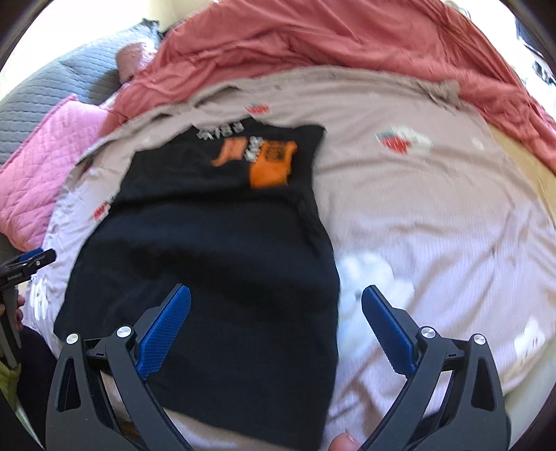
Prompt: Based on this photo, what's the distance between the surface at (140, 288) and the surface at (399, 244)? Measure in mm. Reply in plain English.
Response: The distance is about 298 mm.

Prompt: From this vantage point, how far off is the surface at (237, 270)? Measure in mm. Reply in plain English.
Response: Roughly 197 mm from the viewpoint.

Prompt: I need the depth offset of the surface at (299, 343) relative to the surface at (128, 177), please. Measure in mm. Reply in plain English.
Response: About -183 mm.

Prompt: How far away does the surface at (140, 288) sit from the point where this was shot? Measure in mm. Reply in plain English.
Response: Depth: 212 mm.

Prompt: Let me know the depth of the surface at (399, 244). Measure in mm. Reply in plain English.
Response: 197 mm from the camera.

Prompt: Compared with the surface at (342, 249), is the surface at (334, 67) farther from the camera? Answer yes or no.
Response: Yes.

